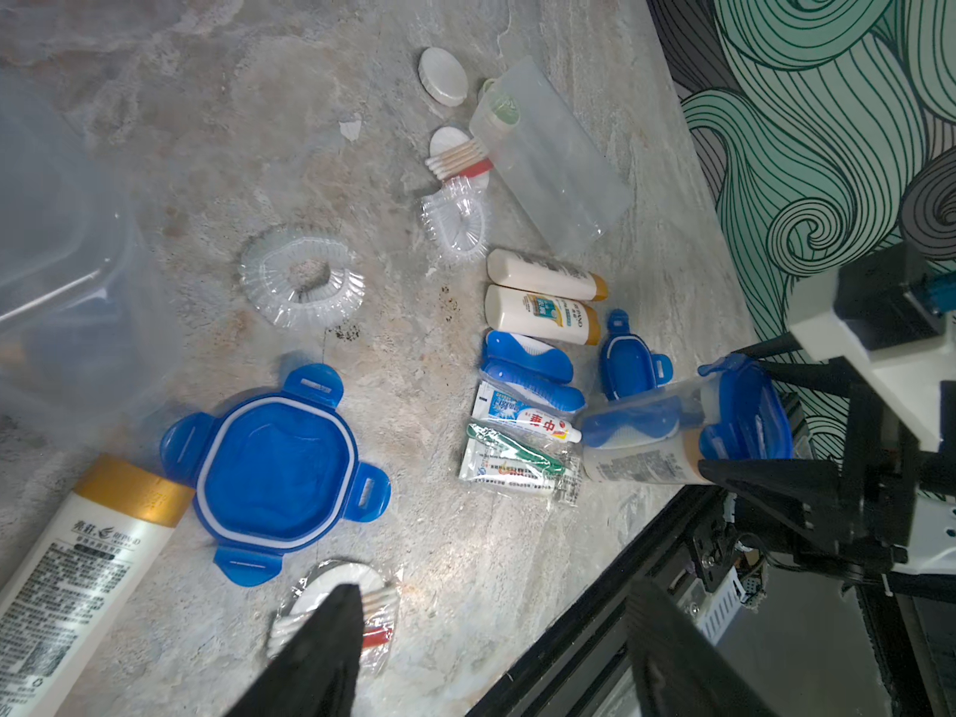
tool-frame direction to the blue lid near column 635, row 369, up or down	down
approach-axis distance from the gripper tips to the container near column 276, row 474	12 cm
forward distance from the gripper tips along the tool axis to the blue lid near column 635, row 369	32 cm
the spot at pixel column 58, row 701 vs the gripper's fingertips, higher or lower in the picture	lower
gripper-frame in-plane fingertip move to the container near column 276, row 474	13 cm left / 7 cm down
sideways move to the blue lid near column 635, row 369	15 cm right
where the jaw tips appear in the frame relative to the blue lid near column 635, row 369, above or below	below
